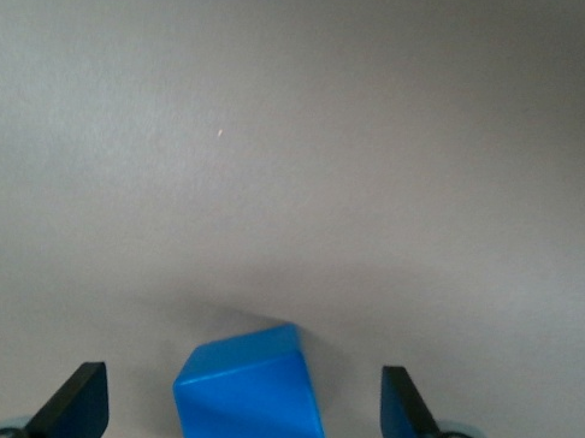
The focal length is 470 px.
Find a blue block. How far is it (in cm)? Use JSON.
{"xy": [250, 422], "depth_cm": 16.3}
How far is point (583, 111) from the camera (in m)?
0.218
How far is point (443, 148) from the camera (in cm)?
21.7
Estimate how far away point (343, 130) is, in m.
0.216
